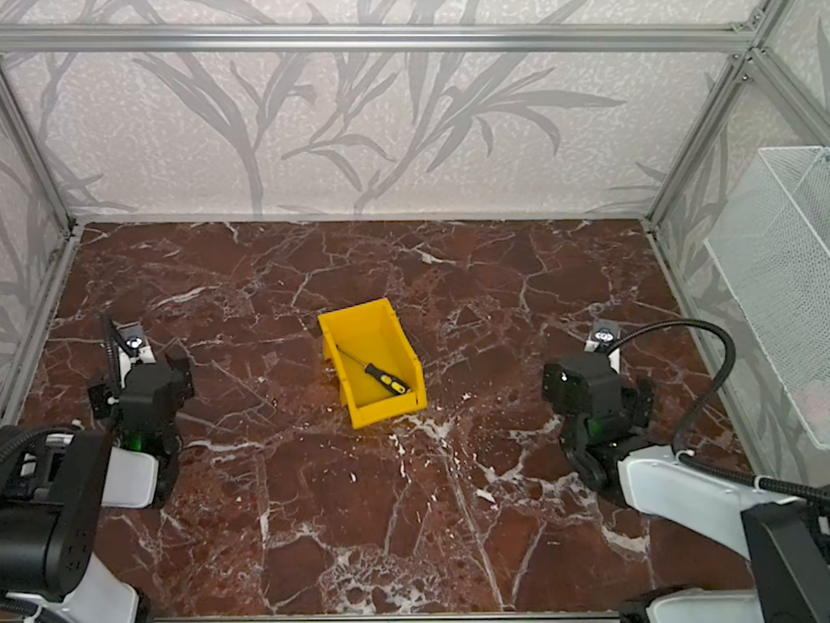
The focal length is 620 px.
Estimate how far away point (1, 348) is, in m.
1.059
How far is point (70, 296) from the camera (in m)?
1.122
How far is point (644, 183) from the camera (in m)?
1.225
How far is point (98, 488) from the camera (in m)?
0.500
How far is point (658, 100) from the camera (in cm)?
108.4
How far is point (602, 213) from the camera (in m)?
1.282
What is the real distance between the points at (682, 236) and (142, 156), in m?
1.049
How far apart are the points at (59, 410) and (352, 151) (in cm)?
66.6
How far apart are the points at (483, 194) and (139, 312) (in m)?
0.697
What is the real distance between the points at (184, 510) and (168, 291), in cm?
40.4
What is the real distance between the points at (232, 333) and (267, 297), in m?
0.094
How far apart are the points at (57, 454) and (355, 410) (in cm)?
46.8
